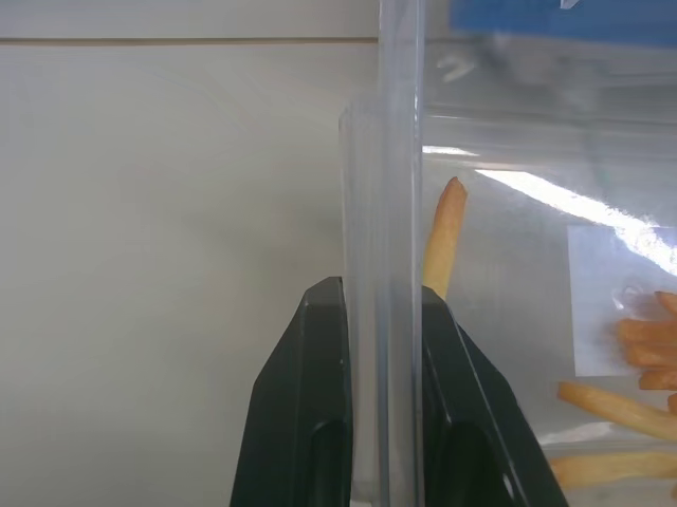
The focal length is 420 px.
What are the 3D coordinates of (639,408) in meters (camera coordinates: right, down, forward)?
(0.097, 0.049, 0.133)

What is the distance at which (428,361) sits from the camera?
0.068m

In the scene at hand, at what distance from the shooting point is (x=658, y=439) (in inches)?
5.17

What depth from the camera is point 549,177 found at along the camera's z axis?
5.90 inches

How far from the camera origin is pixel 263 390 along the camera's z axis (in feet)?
0.211

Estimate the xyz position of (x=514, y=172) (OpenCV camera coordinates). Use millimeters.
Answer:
(63, -30, 149)

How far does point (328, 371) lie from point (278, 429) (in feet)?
0.036

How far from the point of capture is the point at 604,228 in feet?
0.479

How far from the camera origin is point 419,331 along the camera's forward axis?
74 millimetres

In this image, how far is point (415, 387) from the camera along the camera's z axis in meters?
0.070

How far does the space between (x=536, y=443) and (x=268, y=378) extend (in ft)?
0.135

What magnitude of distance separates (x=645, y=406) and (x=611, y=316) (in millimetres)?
30

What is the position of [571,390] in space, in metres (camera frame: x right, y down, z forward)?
(0.076, 0.044, 0.135)

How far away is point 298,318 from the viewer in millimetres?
76

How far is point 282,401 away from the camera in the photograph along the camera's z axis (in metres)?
0.062
